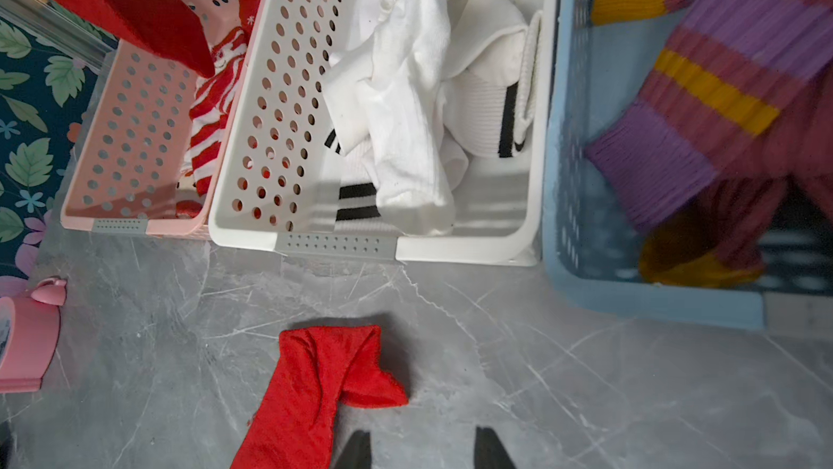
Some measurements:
The Euclidean distance from the gripper fingertips to the white socks at pixel (410, 99) is 15.9 cm.
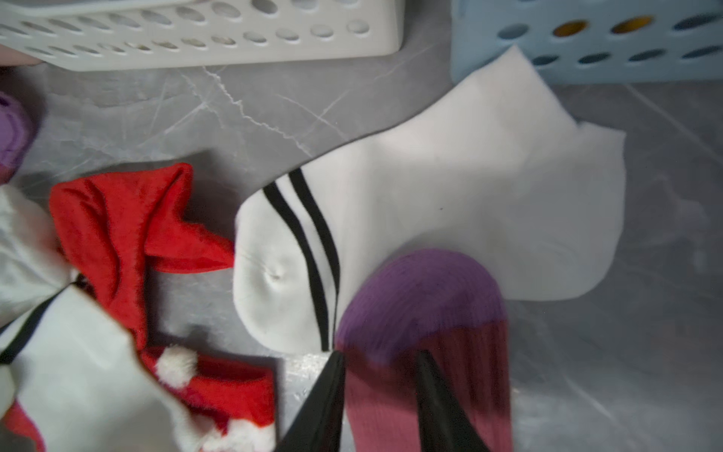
The Euclidean distance from the gripper fingertips to the white sock at pixel (450, 203) is 6.8 cm.
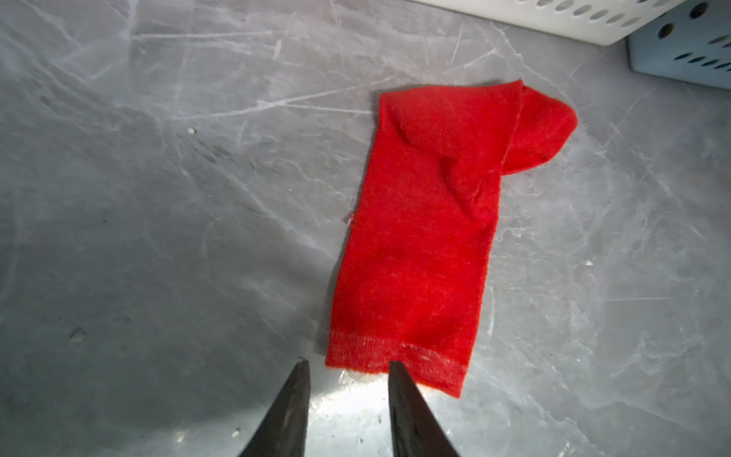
The Euclidean distance from the gripper fingertips to the red sock at pixel (426, 237) is 7.7 cm.
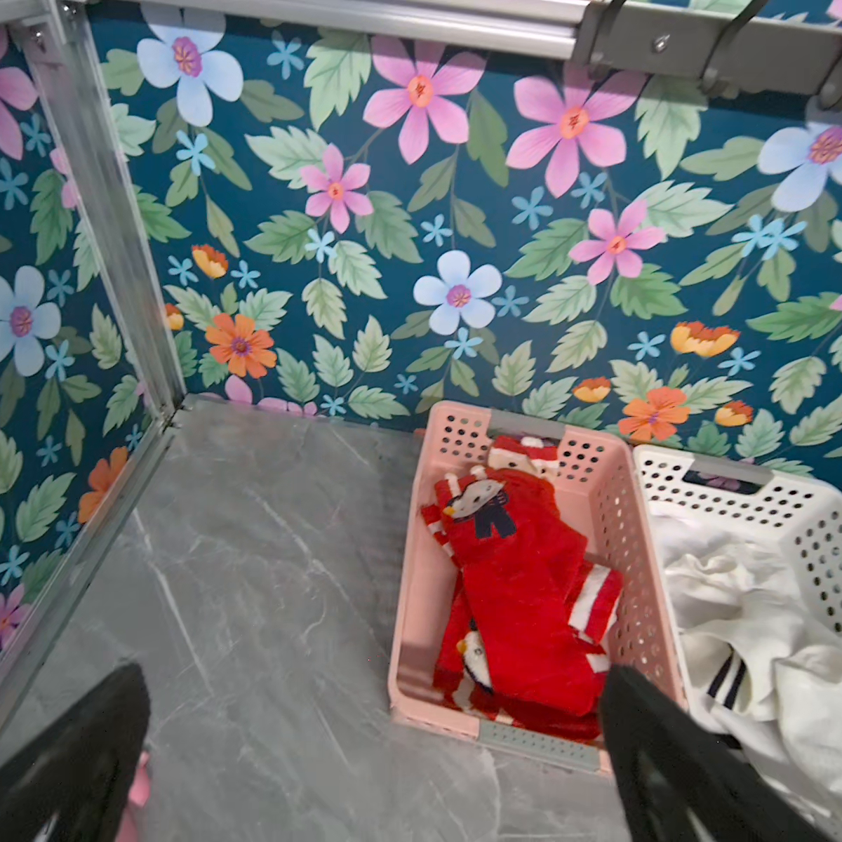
The Euclidean distance from the gripper fingertips to the red socks at pixel (520, 590) is 34.3 cm.
